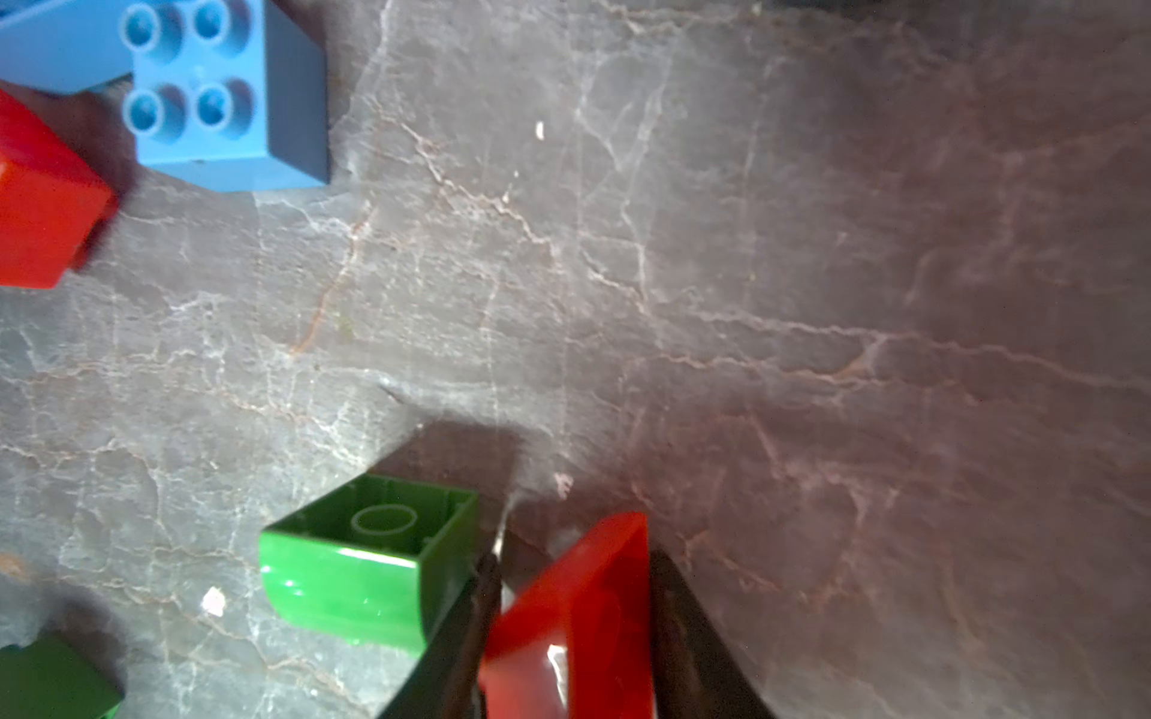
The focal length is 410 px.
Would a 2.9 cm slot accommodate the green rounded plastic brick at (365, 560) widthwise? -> no
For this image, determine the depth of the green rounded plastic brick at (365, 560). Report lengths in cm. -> 7.3 cm
